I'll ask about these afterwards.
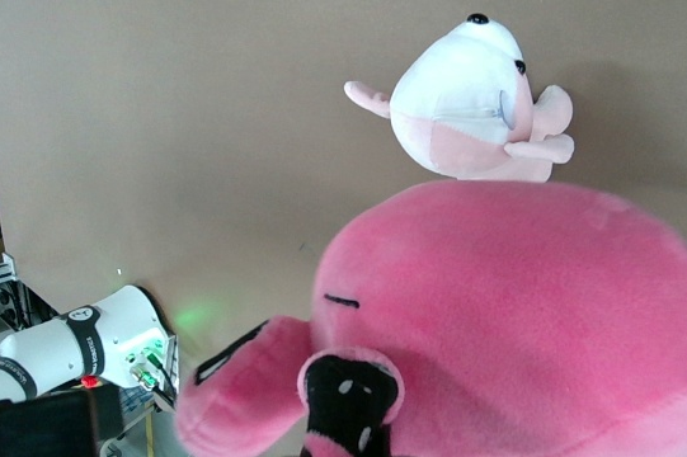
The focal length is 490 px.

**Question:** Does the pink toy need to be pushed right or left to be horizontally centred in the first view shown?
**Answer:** left

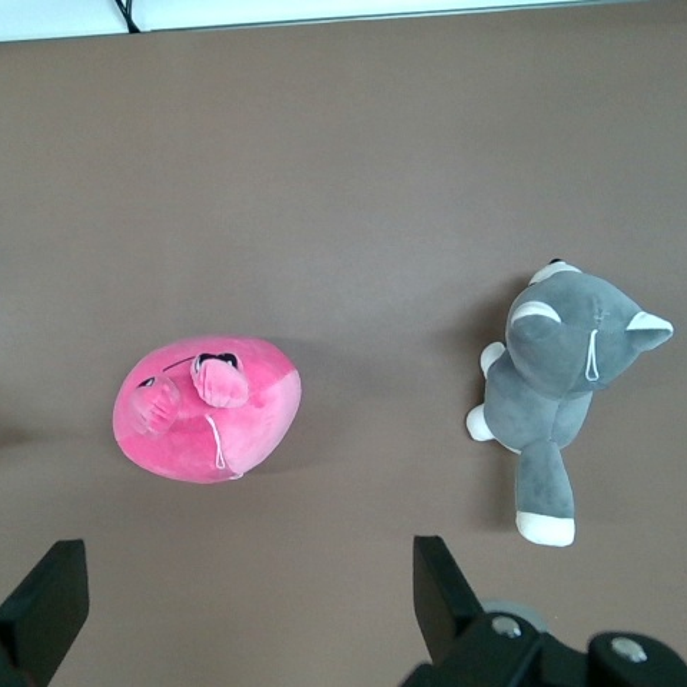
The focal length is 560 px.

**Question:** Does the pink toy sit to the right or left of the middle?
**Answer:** left

